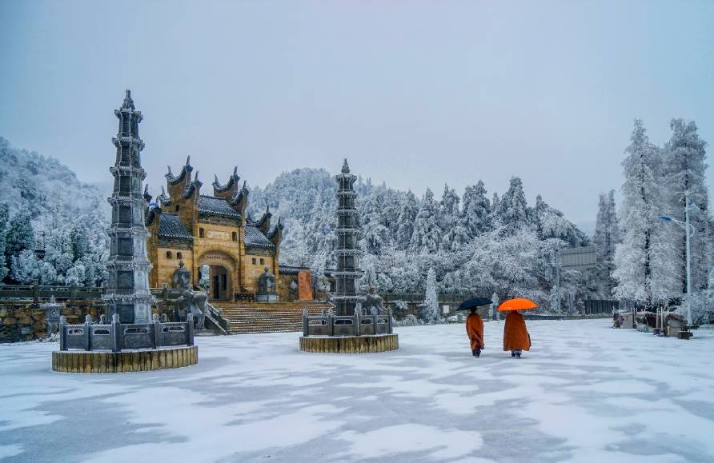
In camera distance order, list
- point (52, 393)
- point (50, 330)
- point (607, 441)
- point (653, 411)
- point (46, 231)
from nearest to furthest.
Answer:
point (607, 441), point (653, 411), point (52, 393), point (50, 330), point (46, 231)

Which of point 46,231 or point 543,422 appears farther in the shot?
point 46,231

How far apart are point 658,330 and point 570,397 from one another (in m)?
18.9

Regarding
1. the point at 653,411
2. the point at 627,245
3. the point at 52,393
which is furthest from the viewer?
the point at 627,245

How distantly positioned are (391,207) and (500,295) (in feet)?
64.7

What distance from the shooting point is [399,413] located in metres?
8.30

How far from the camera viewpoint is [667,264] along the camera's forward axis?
3281 cm

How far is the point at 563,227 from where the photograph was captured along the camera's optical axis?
2596 inches

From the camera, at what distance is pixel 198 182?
41.7 metres

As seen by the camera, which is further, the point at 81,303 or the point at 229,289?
the point at 229,289

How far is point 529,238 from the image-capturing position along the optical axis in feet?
197

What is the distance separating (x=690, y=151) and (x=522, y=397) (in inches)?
1272

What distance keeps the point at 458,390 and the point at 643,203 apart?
28296 mm

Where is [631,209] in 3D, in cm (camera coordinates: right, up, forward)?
(1636, 133, 3378)

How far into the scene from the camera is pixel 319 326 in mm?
18844

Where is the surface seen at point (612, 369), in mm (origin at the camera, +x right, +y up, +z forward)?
(5845, -3165, 12977)

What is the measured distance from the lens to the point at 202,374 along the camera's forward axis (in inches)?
511

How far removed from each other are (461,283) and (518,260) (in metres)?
6.23

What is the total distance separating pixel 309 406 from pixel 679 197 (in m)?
34.0

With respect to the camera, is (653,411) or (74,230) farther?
(74,230)

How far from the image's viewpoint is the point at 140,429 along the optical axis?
296 inches

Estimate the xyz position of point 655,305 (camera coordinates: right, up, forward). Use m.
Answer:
(18.37, -4.59, 34.97)

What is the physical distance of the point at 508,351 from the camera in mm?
17828
